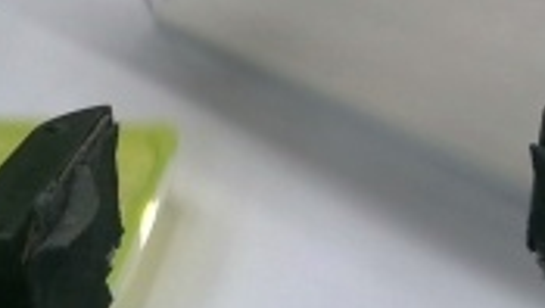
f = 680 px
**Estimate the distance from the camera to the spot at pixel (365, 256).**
Roughly 0.336 meters.

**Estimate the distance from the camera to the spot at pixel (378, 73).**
Roughly 0.386 meters.

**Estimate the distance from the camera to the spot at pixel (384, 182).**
Roughly 0.359 meters.

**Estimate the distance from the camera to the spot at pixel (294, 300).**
Roughly 0.334 meters.

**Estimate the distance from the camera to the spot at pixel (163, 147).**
Roughly 0.350 meters.

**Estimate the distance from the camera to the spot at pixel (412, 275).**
Roughly 0.323 meters.

